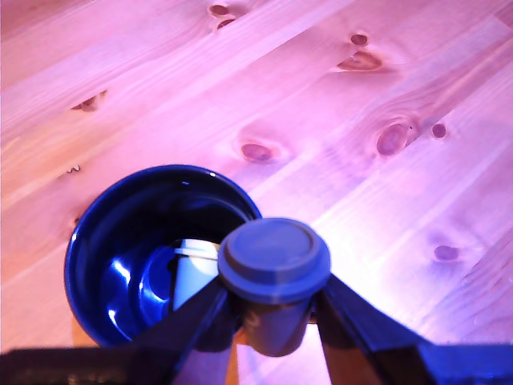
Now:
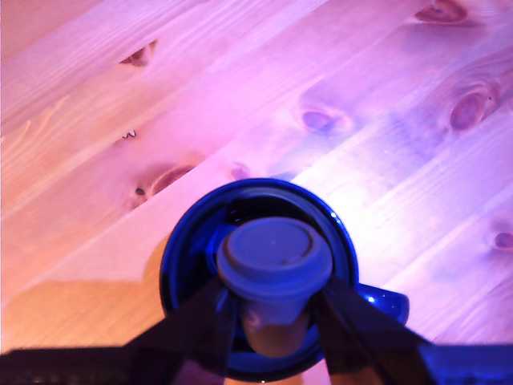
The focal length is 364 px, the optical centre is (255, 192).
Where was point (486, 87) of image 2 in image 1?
[407, 118]
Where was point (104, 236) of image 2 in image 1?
[38, 266]
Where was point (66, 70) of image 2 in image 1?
[19, 117]
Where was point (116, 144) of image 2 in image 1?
[59, 178]
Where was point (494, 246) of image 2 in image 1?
[434, 259]
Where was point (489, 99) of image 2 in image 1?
[410, 128]
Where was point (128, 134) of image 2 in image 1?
[73, 169]
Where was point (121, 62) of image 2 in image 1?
[72, 108]
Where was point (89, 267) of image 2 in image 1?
[18, 299]
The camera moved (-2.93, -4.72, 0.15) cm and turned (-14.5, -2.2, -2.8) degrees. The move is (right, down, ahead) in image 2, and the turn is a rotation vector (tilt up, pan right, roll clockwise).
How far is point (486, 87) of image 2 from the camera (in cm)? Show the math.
Same point in image 1: (407, 118)
Lens distortion: small
Without the rotation = (407, 118) rotated by (14.5, 2.2, 2.8) degrees = (444, 21)
Parallax in y = 21 - 87 = -66 px
Pixels from centre = 21 - 192 = -171 px
Depth = (focal length · move down - pixels from centre · move ahead) / parallax = (364 · (-4.72) - (-171) · 0.15) / (-66) = (-1718.08 - (-25.65)) / (-66) = -1692.43 / (-66) = 25.6 cm
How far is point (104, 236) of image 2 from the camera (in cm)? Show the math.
Same point in image 1: (38, 266)
Lens distortion: small
Without the rotation = (38, 266) rotated by (14.5, 2.2, 2.8) degrees = (59, 162)
Parallax in y = 162 - 236 = -74 px
Pixels from centre = 162 - 192 = -30 px
Depth = (focal length · move down - pixels from centre · move ahead) / parallax = (364 · (-4.72) - (-30) · 0.15) / (-74) = (-1718.08 - (-4.5)) / (-74) = -1713.58 / (-74) = 23.2 cm
